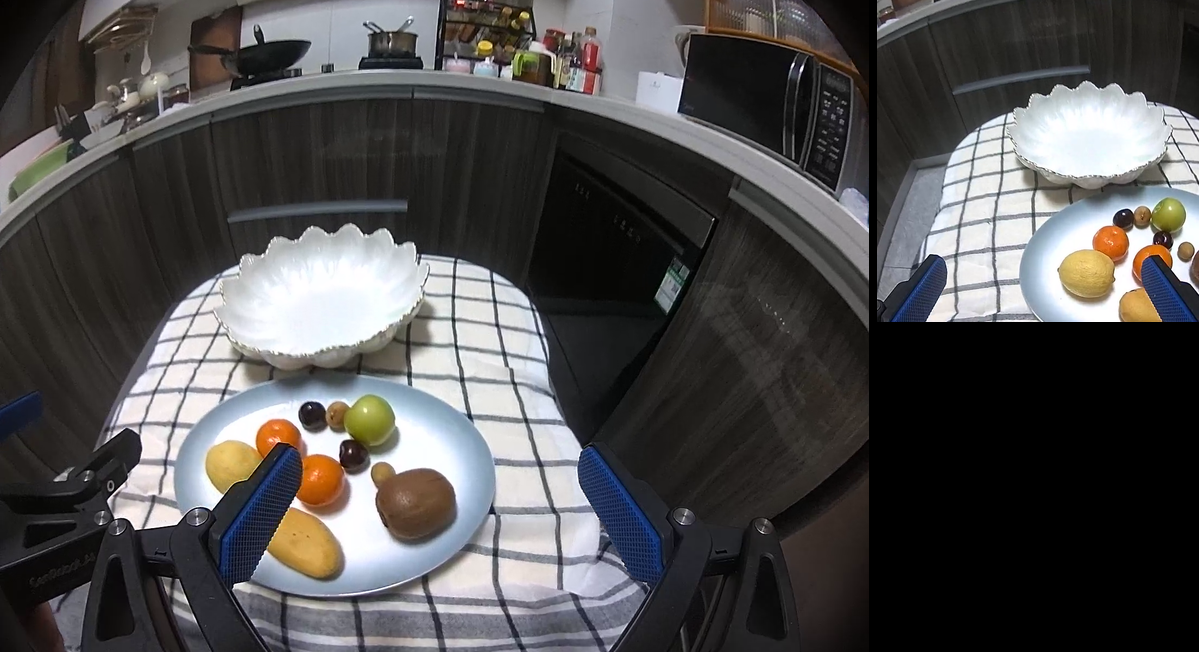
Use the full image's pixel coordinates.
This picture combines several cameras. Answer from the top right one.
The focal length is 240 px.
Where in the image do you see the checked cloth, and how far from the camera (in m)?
[985, 205], 0.381 m

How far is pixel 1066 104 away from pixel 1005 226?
0.984 ft

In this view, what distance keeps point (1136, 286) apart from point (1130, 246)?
5.8 cm

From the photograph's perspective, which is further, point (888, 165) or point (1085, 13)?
point (888, 165)

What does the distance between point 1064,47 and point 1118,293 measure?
875 mm

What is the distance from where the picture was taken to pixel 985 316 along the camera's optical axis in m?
0.240

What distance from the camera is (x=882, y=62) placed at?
824 mm

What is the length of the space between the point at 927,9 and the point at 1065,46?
570 millimetres

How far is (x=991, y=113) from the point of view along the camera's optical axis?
105.9 centimetres

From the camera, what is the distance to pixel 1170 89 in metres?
0.957

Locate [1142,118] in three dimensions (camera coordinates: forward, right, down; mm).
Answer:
(436, 209, -89)

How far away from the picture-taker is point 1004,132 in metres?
0.532

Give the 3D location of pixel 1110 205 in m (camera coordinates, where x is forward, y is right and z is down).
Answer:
(0.329, 0.107, 0.064)

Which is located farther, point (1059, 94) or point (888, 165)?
point (888, 165)

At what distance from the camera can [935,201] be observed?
1090mm

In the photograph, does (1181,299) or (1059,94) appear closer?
(1181,299)

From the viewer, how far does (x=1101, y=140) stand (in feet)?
1.497

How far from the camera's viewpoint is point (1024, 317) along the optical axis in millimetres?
235
